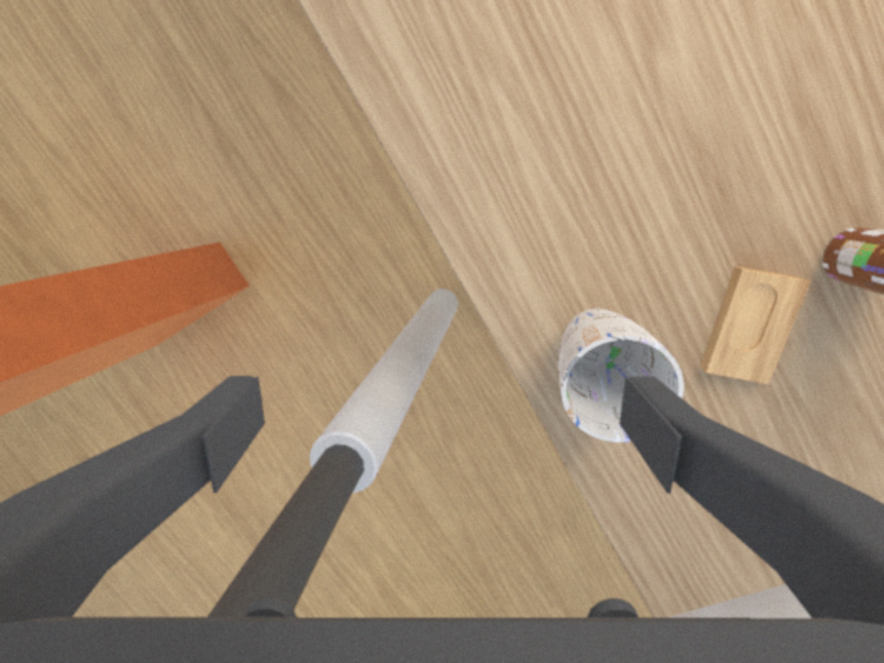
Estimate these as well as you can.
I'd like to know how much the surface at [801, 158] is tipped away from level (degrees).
0
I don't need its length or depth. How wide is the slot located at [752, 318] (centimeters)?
3.2
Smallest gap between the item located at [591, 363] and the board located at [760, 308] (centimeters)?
7.7
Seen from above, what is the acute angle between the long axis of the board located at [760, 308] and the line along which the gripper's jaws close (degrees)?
82
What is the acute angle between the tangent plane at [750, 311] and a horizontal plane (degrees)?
0
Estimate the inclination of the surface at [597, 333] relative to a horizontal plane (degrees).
89
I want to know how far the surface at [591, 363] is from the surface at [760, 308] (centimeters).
17.3
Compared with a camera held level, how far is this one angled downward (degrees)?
70
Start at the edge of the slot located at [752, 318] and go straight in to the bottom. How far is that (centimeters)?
0.4
